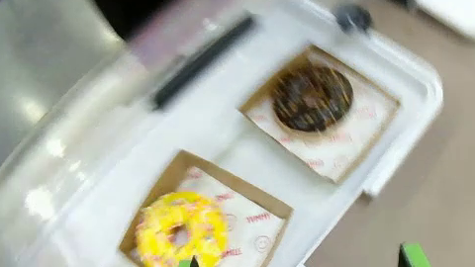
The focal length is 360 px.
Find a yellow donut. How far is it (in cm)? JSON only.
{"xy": [189, 211], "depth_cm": 34.5}
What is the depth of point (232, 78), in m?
0.445
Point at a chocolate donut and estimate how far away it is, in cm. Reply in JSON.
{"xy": [313, 97], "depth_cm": 39.8}
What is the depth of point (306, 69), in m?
0.416
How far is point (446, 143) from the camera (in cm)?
40.6
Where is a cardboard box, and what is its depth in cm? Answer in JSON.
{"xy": [183, 161], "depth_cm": 37.9}
